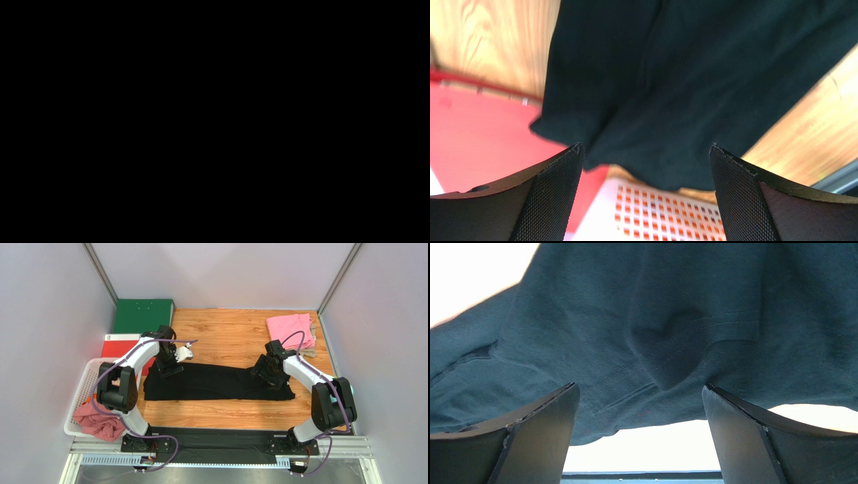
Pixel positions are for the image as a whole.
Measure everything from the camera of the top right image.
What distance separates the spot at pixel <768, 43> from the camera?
I'd say 15.9 centimetres.

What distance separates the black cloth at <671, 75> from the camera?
I'd say 18.0 centimetres.

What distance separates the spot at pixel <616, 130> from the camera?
I'd say 21.2 centimetres.

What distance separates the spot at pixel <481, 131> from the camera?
I'd say 21.7 centimetres.

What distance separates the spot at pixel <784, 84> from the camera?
I'd say 17.9 centimetres.

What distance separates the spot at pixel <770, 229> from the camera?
I'd say 7.5 centimetres.

